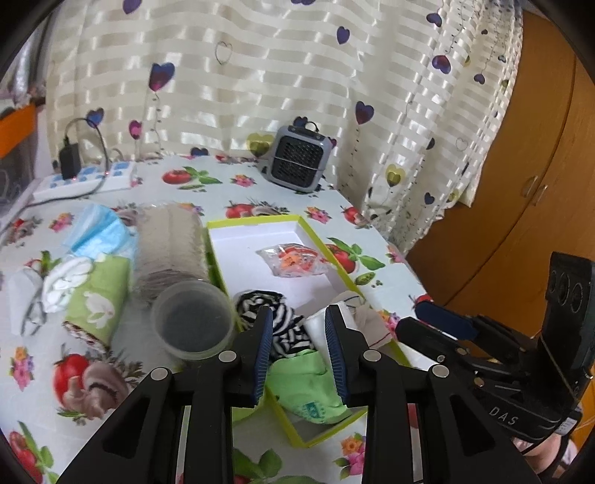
How far back from the spot at (x=479, y=317) is the spot at (x=171, y=102) along the optical axis? 8.0 inches.
What is the depth value of the spot at (x=239, y=381)? 2.7 inches.
Estimate the distance from the camera to the spot at (x=158, y=178). 15.2 inches.
